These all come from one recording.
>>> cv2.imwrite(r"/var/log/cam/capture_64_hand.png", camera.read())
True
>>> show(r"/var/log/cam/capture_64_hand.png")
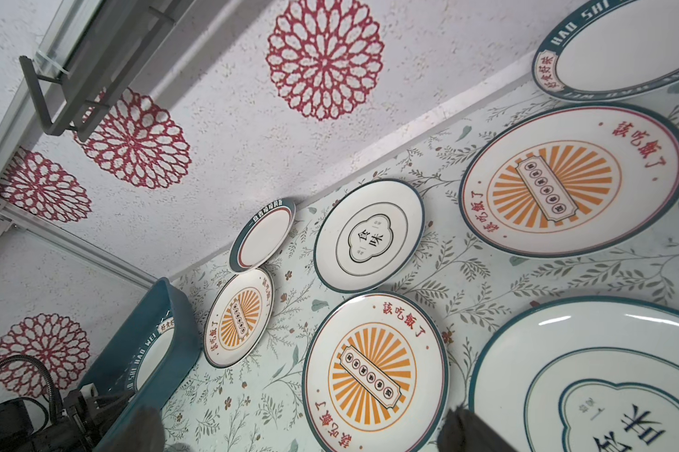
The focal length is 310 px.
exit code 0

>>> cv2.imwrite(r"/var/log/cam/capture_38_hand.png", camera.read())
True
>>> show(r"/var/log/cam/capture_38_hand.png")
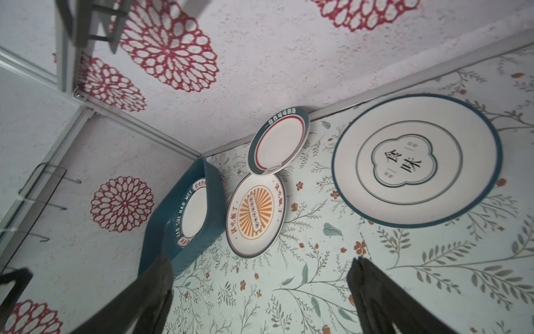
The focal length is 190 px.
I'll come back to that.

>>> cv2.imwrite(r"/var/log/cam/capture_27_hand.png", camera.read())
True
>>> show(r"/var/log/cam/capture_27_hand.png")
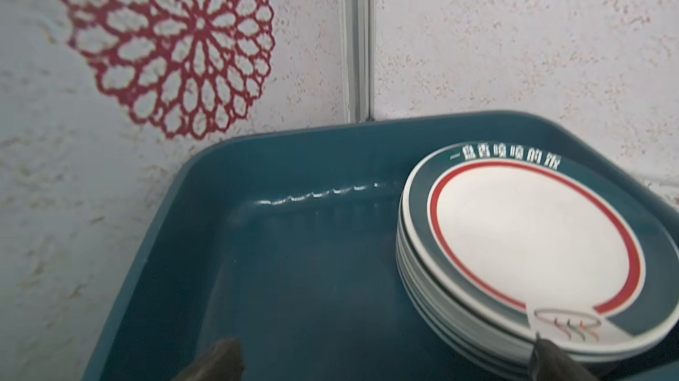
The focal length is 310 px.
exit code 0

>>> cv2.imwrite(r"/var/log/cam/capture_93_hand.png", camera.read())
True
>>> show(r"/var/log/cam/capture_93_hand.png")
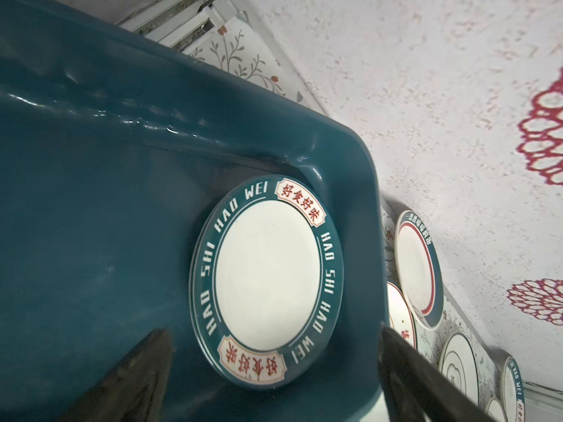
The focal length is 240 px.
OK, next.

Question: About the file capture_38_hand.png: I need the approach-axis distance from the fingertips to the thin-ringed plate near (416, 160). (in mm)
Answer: around 157 mm

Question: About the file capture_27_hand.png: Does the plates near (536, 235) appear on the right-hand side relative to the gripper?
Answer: yes

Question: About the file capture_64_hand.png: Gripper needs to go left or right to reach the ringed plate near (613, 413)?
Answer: right

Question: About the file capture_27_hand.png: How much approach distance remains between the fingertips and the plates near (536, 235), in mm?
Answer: around 128 mm

